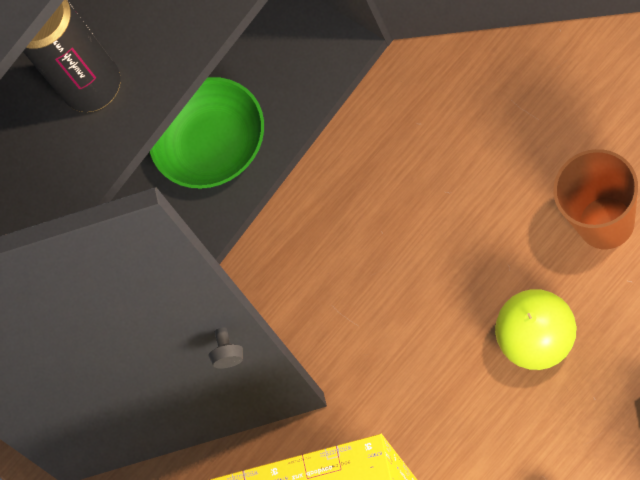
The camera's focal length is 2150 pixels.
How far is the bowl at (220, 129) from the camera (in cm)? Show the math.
Physical span ≈ 11.0 cm
Edges: (179, 183), (250, 92)
Span in the image = √((250 − 179)² + (183 − 92)²) = 115 px
Distance = focal length × physical span ÷ span in the image = 2150 × 11.0 ÷ 115 = 205.7 cm
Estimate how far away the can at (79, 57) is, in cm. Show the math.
Physical span ≈ 5.2 cm
Edges: (49, 83), (98, 42)
Span in the image = √((98 − 49)² + (83 − 42)²) = 64 px
Distance = focal length × physical span ÷ span in the image = 2150 × 5.2 ÷ 64 = 174.7 cm
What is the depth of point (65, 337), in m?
1.650
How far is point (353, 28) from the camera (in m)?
2.048
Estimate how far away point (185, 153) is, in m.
2.039
